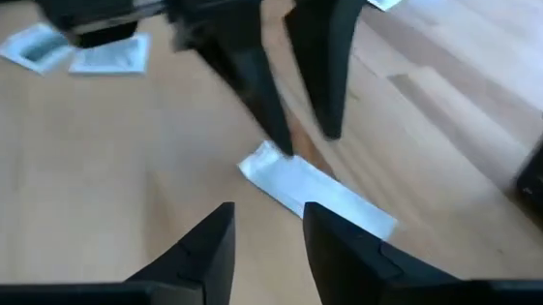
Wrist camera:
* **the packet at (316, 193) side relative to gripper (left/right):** Right.
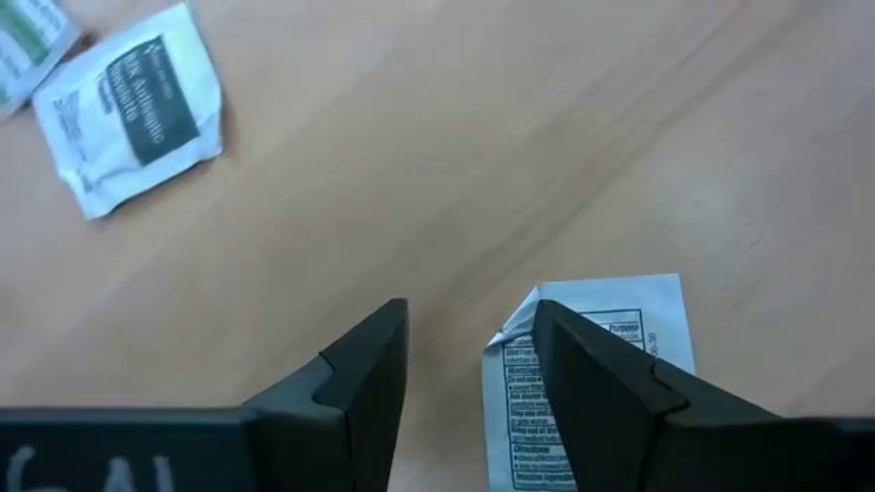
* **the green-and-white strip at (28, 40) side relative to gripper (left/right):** Left.
